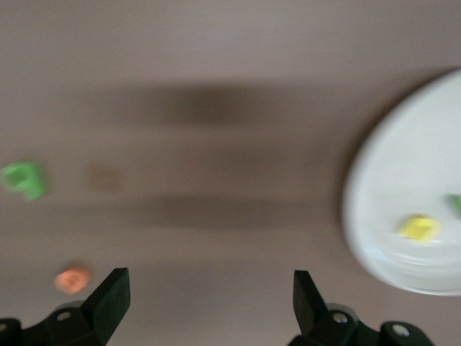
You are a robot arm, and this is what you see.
1. Planning a pinch grasp: is the yellow letter narrower than the 1 centimetre finger gap? (Y/N)
N
2. distance from camera to the yellow letter? Report lengths in centimetres. Round it. Number only.
24
3. What's the depth of the beige plate in this frame? Report lengths in centimetres. Round it. Number only.
23
